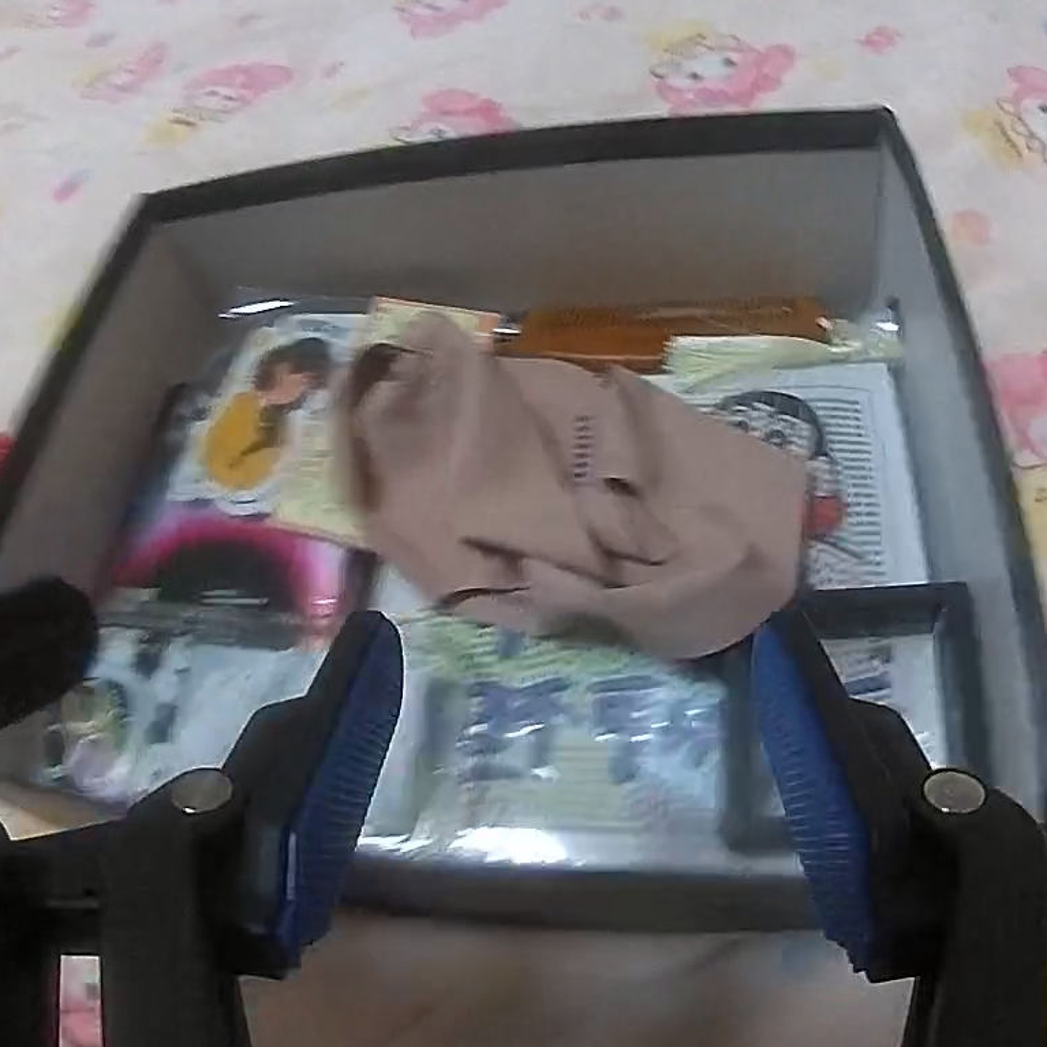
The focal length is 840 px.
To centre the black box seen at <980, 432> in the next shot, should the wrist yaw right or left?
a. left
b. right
b
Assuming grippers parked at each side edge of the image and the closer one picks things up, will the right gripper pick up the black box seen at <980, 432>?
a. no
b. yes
b
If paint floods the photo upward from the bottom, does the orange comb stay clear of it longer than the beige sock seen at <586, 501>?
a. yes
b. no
a
